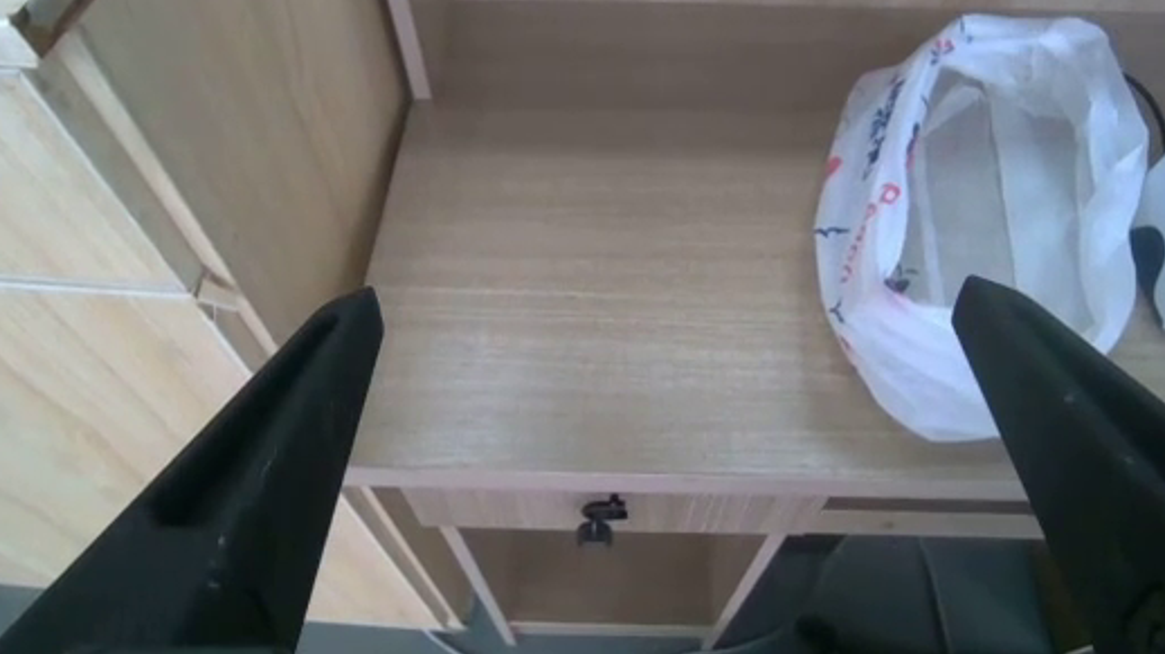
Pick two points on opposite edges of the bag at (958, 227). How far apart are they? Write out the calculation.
Physical size ≈ 18.6 cm
Endpoints: (815, 218), (1129, 238)
Apparent size = √((1129 − 815)² + (238 − 218)²) = 315 px
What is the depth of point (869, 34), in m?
0.643
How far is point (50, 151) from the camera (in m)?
0.283
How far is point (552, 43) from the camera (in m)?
0.631
